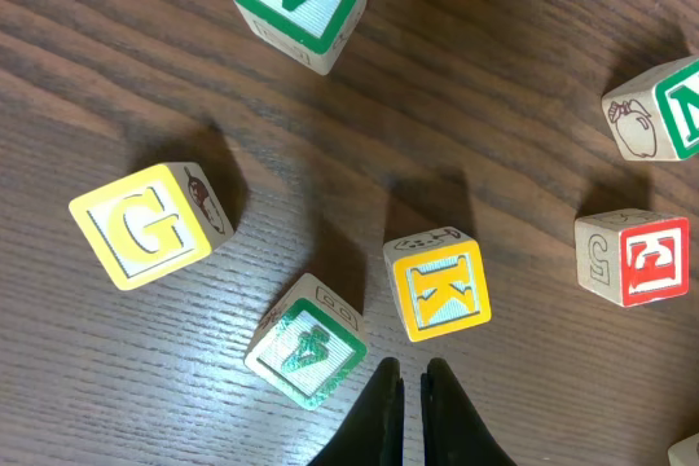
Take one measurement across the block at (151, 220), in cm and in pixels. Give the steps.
Real size ~ 3.0 cm
Edges: (131, 174), (173, 269)
Size in pixels = sqrt((173 - 131)**2 + (269 - 174)**2) = 104 px
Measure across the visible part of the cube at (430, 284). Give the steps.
Real size ~ 3.1 cm
Edges: (394, 294), (483, 270)
Size in pixels = sqrt((483 - 394)**2 + (294 - 270)**2) = 92 px
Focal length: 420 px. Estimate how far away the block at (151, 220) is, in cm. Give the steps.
Distance = focal length * real size / size in pixels = 420 * 3.0 / 104 = 12.1 cm
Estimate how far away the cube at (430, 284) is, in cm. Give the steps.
Distance = focal length * real size / size in pixels = 420 * 3.1 / 92 = 14.2 cm
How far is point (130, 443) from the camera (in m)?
0.162
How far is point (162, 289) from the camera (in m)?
0.155
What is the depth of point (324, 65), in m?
0.138
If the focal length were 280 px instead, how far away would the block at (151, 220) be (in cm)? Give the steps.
Distance = focal length * real size / size in pixels = 280 * 3.0 / 104 = 8.1 cm
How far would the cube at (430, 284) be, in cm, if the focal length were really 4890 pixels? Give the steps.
Distance = focal length * real size / size in pixels = 4890 * 3.1 / 92 = 164.8 cm
